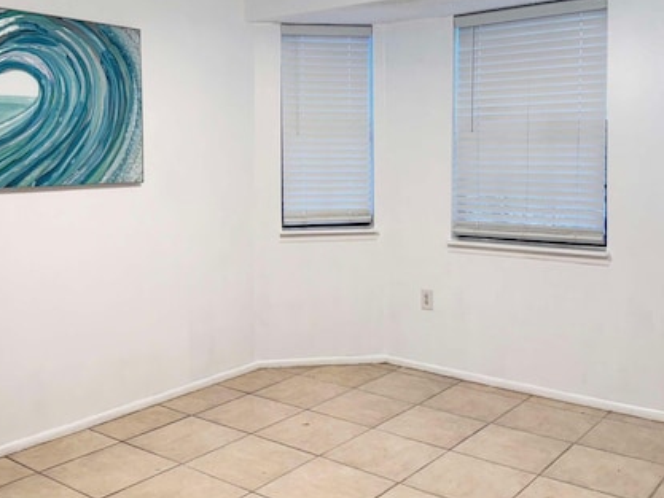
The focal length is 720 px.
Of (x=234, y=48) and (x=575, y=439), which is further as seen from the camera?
(x=234, y=48)

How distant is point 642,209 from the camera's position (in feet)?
11.8

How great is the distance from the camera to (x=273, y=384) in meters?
4.22

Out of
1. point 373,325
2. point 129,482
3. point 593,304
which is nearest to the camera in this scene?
point 129,482

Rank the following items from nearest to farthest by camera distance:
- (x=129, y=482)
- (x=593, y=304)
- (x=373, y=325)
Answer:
(x=129, y=482), (x=593, y=304), (x=373, y=325)

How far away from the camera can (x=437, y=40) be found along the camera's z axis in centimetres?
417

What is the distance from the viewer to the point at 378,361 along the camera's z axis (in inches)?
182

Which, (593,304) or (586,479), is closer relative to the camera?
(586,479)

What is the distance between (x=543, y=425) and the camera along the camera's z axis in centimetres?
360

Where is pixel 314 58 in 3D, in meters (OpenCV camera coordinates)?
(-0.11, -1.19, 4.38)

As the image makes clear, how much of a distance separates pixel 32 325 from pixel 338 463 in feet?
4.96

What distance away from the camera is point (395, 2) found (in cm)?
380

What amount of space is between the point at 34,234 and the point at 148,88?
3.16ft

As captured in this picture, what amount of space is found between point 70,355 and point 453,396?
201cm

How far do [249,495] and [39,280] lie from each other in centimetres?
137

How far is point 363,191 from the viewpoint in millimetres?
4520

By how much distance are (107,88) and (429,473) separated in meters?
2.32

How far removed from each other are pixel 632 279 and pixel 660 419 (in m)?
0.70

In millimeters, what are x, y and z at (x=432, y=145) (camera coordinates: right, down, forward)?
(604, -625, 4277)

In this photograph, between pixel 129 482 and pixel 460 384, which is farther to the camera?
pixel 460 384

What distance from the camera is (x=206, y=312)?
4153mm

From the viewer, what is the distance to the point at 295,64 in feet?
14.3

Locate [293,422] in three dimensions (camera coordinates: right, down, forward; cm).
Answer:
(-19, 86, 364)
